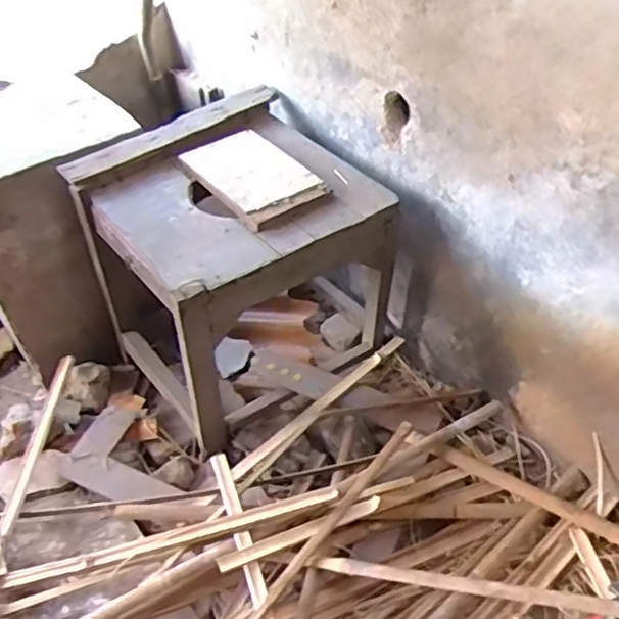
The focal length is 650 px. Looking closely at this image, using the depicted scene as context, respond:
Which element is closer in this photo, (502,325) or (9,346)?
(502,325)

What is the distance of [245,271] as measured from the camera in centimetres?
98.1

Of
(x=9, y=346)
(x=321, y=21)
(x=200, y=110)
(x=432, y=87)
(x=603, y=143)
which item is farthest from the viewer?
(x=9, y=346)

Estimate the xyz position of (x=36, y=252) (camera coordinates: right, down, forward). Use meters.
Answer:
(-0.488, -0.101, 1.156)

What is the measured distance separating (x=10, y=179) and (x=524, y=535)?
102.3 centimetres

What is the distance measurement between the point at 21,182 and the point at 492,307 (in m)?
0.821

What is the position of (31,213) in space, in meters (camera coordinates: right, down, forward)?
(-0.476, -0.163, 1.109)

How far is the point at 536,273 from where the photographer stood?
987 mm

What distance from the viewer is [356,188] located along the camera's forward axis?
112.4 cm

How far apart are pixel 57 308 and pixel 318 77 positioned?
65.0 cm

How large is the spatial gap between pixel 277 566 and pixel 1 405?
680 millimetres

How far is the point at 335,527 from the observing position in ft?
3.355

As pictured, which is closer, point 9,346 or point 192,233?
point 192,233

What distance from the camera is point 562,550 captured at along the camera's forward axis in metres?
1.030

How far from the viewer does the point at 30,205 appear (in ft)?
3.600

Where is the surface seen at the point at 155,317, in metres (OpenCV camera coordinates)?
(-0.324, 0.016, 1.367)

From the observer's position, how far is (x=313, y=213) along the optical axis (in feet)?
3.456

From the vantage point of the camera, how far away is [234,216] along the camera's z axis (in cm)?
106.4

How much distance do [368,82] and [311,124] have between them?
7.96 inches

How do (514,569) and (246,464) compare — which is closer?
(514,569)

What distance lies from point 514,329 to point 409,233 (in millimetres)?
255

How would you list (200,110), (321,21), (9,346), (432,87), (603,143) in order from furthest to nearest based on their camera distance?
(9,346) > (200,110) > (321,21) > (432,87) > (603,143)

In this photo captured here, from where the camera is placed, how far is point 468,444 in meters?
1.167
